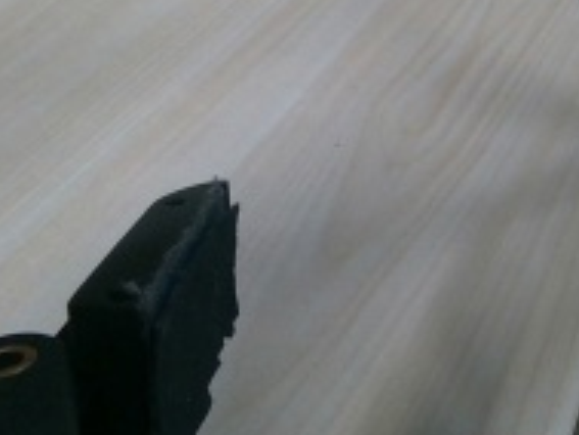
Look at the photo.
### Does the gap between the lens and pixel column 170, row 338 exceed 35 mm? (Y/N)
Y

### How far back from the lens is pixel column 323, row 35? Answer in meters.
approx. 0.225 m

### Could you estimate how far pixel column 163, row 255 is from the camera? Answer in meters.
approx. 0.080 m

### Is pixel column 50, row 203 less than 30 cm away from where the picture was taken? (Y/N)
Y

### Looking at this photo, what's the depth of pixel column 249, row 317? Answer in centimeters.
approx. 16.3 cm

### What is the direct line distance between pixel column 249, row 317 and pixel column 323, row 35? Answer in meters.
approx. 0.108 m

